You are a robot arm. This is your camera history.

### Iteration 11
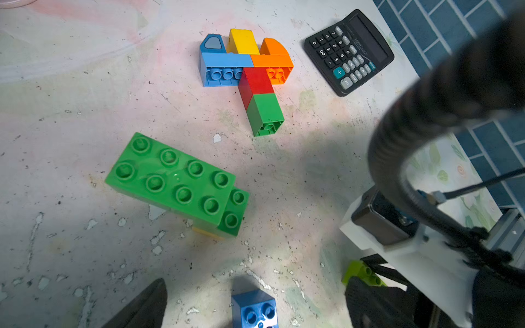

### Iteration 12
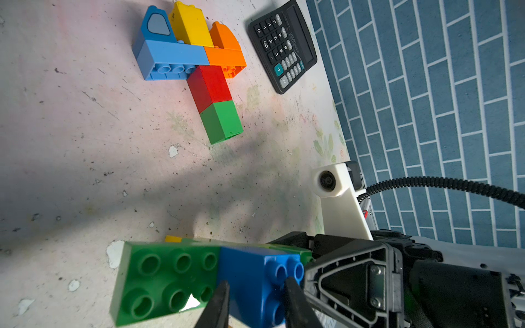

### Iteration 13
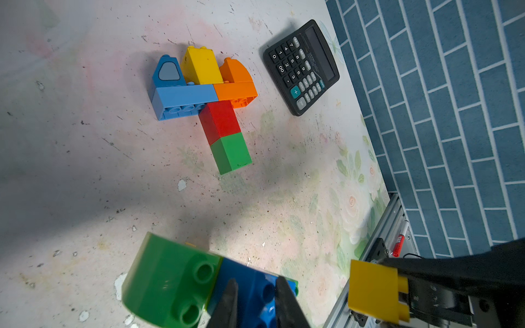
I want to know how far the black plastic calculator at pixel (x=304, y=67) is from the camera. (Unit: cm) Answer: 34.1 cm
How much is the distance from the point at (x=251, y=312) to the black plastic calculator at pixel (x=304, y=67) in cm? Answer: 36.8 cm
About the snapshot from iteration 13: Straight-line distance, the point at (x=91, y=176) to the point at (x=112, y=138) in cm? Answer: 3.8 cm
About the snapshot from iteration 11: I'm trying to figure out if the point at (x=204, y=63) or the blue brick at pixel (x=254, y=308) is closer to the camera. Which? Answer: the blue brick at pixel (x=254, y=308)
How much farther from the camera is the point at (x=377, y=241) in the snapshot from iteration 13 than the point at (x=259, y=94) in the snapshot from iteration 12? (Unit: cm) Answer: 14.2 cm
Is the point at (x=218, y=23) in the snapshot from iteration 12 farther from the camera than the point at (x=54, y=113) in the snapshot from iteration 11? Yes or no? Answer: yes
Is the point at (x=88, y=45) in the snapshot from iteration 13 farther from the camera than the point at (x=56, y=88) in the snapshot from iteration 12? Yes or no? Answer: yes
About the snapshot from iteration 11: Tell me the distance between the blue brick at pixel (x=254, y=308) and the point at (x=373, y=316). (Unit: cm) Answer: 10.7 cm
